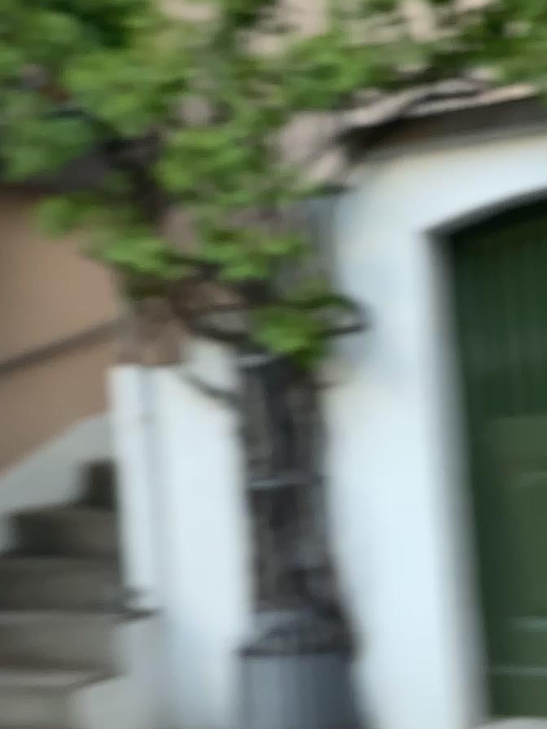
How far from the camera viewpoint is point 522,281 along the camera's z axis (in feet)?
15.8

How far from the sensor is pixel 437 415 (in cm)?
487

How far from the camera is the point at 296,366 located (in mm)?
5003

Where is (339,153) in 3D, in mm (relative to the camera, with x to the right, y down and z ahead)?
(249, -794, 4925)

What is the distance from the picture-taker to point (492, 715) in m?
4.85

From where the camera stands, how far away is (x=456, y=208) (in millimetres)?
4736

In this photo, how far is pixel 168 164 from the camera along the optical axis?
496cm

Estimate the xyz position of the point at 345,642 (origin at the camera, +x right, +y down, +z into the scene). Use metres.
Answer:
(0.27, 1.03, 5.01)

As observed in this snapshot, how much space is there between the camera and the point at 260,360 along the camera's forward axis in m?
4.98

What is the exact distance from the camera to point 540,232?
4762 millimetres

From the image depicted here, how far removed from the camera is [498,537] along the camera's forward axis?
4.87 m
